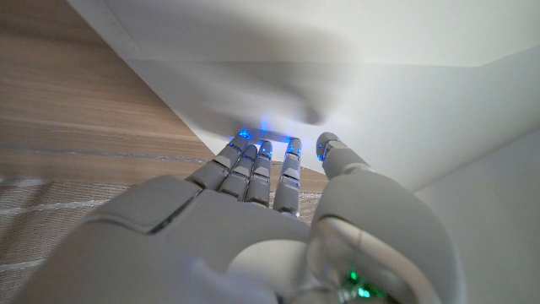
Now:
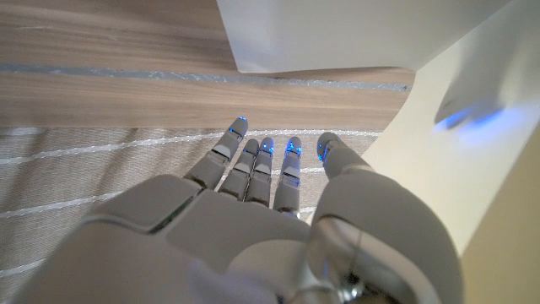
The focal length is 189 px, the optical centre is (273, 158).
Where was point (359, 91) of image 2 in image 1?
hidden
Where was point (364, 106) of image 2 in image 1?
hidden
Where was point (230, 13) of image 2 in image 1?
hidden
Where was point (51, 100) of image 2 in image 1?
[62, 166]
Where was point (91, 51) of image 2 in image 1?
[106, 143]
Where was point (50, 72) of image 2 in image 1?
[67, 152]
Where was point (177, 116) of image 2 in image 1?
hidden
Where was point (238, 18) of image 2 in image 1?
hidden
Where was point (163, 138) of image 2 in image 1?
hidden
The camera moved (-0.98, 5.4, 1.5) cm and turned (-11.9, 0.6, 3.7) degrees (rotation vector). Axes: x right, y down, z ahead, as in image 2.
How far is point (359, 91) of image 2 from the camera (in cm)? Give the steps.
Same point in image 1: hidden, so can't triangulate
Estimated depth ≈ 32.2 cm
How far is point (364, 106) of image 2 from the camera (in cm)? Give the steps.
Same point in image 1: hidden, so can't triangulate
Estimated depth ≈ 40.0 cm
